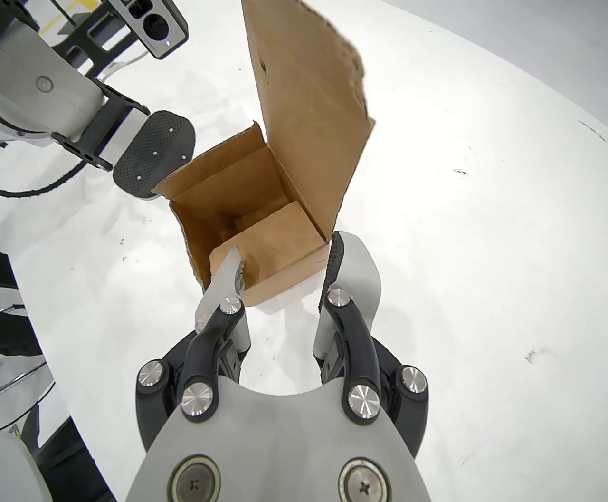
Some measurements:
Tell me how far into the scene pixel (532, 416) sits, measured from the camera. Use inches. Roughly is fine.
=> 6 in
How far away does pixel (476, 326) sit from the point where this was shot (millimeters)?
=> 172 mm
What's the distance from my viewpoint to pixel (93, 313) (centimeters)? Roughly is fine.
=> 24 cm
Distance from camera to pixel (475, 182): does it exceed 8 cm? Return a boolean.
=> true
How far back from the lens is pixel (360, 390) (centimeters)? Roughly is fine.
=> 6 cm
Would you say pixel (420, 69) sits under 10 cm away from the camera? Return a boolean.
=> false
